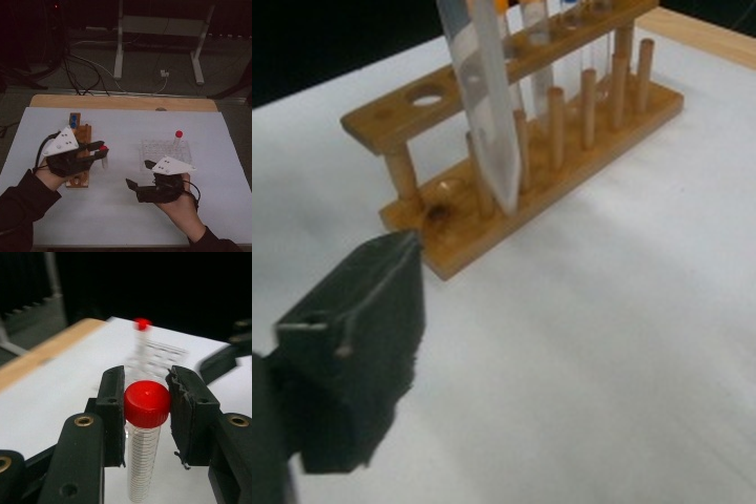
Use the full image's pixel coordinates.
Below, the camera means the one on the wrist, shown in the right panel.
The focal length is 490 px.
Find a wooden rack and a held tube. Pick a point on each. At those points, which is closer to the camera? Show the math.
Wooden rack: at (545, 156), depth ~ 33.4 cm
Held tube: at (482, 89), depth ~ 15.3 cm
Comparison: 15.3 < 33.4
Closer to the camera: held tube
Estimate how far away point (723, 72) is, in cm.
43.2
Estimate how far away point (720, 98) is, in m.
0.406
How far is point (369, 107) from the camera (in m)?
0.261
